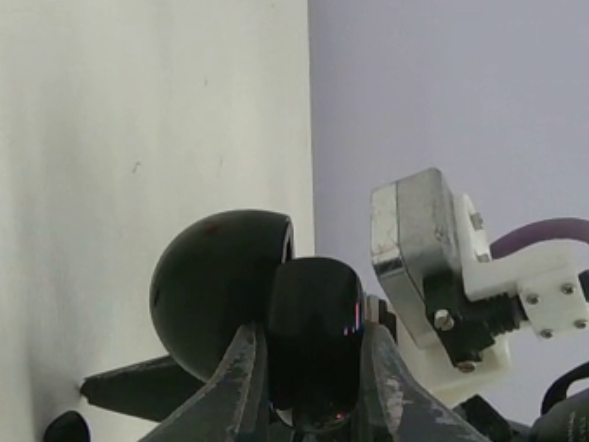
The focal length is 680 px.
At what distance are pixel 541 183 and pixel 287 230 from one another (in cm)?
75.8

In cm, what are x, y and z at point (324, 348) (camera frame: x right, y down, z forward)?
(0.6, 2.4, 12.8)

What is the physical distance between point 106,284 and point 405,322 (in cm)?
16.5

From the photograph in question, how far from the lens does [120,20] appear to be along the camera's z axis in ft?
1.08

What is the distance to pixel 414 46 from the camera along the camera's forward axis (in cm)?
85.8

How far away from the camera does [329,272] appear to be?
0.443ft

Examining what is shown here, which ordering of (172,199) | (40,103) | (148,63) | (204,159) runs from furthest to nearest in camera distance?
(204,159) → (172,199) → (148,63) → (40,103)

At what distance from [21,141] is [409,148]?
672 millimetres

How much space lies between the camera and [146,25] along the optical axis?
1.175ft

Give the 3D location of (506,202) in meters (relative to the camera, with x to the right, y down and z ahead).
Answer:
(0.269, -0.023, 0.849)

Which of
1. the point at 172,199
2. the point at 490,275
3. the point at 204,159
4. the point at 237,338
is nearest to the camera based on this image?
the point at 237,338

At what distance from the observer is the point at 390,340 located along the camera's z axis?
128mm

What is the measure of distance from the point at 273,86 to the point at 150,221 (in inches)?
12.34

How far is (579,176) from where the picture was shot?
0.83 m

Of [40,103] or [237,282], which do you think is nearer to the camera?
[237,282]

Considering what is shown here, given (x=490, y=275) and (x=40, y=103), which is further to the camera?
(x=40, y=103)

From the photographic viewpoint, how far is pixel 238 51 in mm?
526

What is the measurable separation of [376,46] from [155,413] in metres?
0.68

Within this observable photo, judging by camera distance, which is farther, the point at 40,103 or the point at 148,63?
the point at 148,63

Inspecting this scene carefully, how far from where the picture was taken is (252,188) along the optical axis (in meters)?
0.56

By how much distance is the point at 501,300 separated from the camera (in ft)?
0.59

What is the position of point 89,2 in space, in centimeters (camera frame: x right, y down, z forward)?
(-8.8, -9.4, 30.0)

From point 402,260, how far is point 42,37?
0.553 ft
